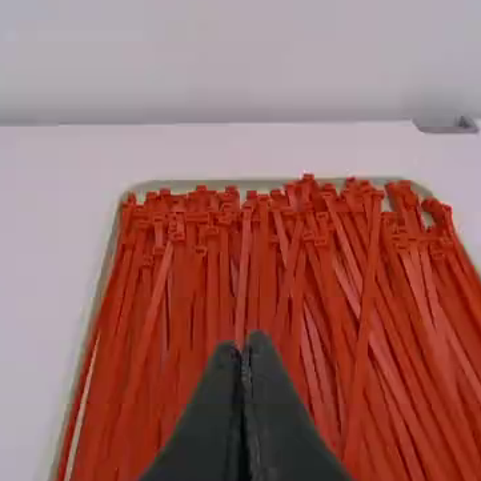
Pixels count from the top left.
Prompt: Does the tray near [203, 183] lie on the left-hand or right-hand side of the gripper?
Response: left

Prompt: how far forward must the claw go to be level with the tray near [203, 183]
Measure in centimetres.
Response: 33.2

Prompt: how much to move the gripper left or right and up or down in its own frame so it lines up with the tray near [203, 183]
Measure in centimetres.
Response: 3.3 to the left, 13.3 down

